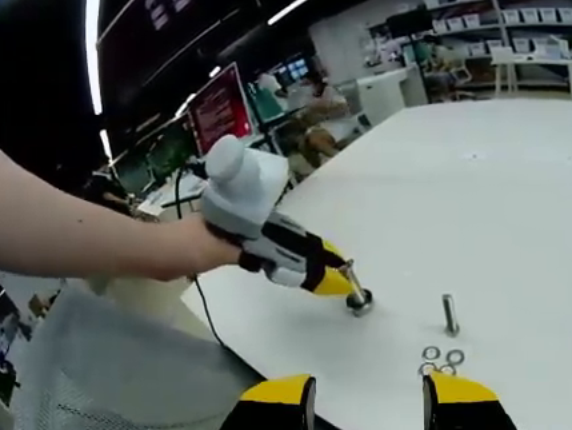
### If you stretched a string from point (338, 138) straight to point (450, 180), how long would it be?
approximately 2.131 meters

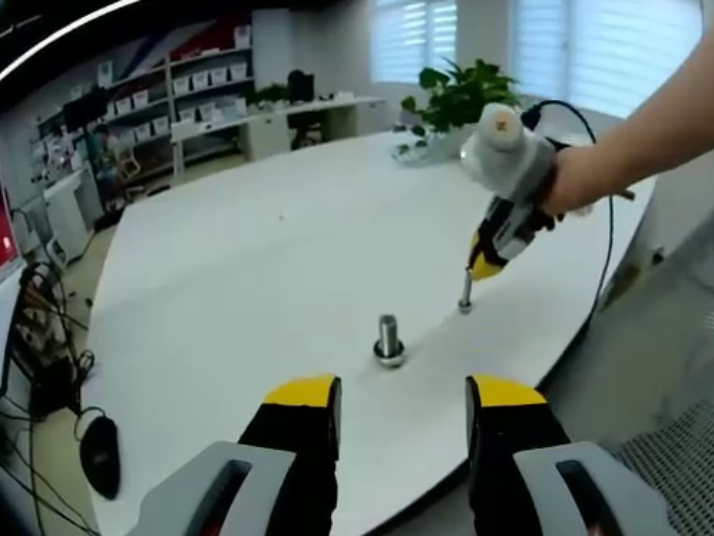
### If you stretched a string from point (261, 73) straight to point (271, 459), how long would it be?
approximately 5.620 meters

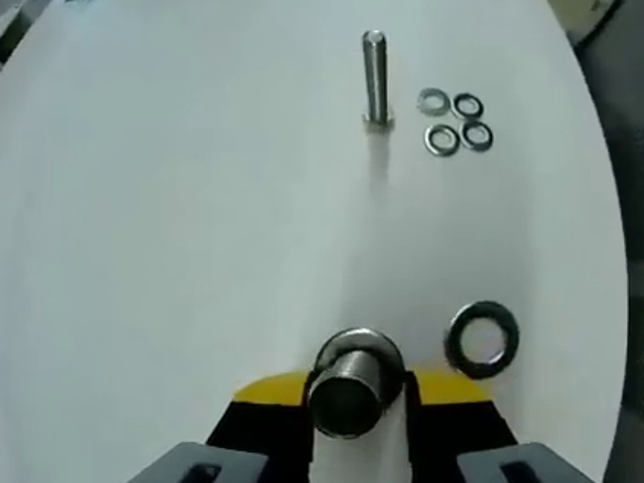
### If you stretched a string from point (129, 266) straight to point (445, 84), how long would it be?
approximately 0.220 meters

